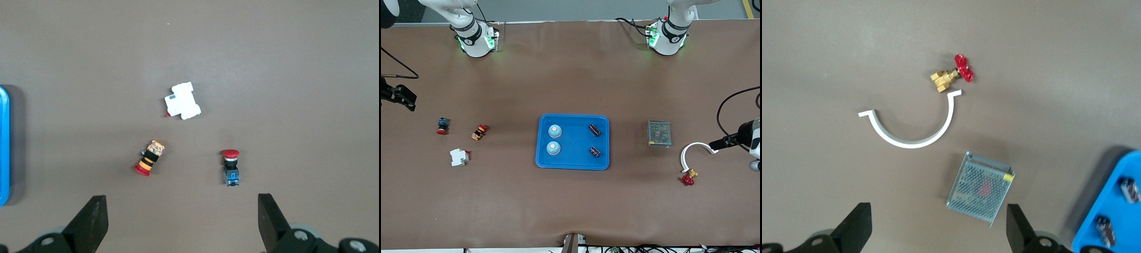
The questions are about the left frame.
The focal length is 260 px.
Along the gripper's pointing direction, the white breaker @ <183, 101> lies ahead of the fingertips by 40.6 centimeters.
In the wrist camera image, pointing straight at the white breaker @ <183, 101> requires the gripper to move up.
